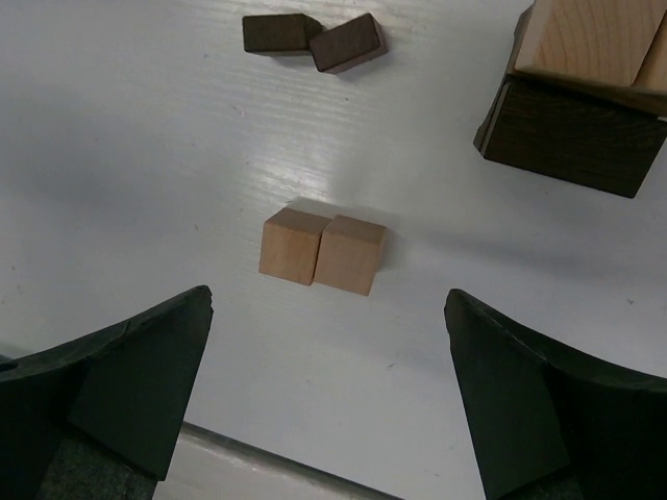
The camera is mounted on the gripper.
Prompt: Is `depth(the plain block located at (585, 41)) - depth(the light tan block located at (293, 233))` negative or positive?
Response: negative

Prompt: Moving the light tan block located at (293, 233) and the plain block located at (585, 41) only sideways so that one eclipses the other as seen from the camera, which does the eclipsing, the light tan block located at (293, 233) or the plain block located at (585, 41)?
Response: the plain block

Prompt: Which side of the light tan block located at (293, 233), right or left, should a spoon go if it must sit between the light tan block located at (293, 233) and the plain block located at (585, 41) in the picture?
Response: right

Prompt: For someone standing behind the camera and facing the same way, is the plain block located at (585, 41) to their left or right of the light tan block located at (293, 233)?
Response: right

